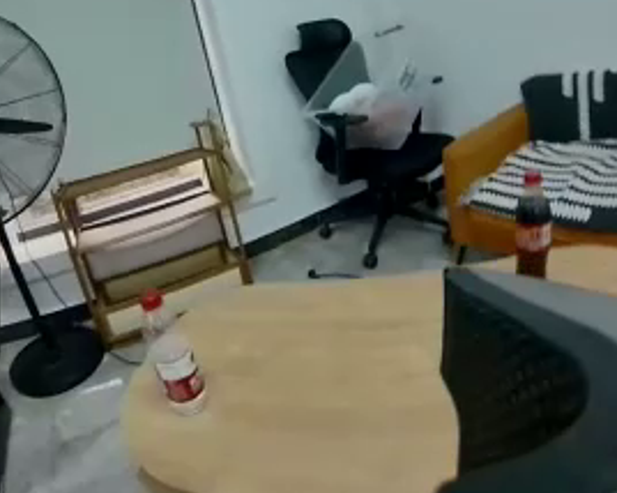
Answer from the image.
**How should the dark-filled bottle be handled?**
Grip gently around the body, keep upright

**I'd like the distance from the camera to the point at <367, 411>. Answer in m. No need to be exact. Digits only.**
0.6

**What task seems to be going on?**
Probably picking up or moving bottles

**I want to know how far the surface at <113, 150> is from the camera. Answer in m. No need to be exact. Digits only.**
1.4

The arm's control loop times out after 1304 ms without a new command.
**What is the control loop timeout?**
The control loop timeout is 1304 ms.

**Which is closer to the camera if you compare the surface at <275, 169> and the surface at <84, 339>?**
surface at <84, 339>

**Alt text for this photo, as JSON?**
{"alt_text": "A tilted view of a room with two red-capped bottles on a light wood table, a fan, a wooden rack, an office chair and an orange sofa"}

